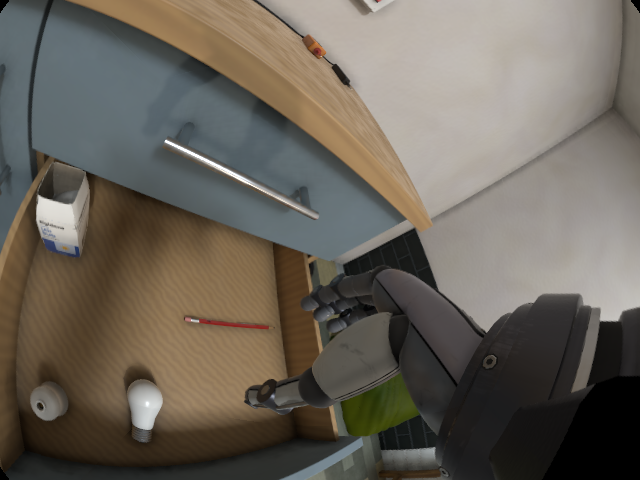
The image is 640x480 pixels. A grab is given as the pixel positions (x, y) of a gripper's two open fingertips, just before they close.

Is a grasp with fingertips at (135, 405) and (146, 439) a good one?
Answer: No

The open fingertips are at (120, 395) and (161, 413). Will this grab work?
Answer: Yes

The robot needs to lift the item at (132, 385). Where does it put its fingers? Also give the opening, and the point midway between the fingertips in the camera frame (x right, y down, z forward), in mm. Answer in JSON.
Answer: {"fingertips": [[119, 404], [166, 414]], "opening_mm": 63, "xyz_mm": [-216, 207, 177]}

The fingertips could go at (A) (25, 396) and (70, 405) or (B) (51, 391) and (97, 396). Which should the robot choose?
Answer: A

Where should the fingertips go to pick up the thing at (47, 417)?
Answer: [[35, 377], [62, 424]]

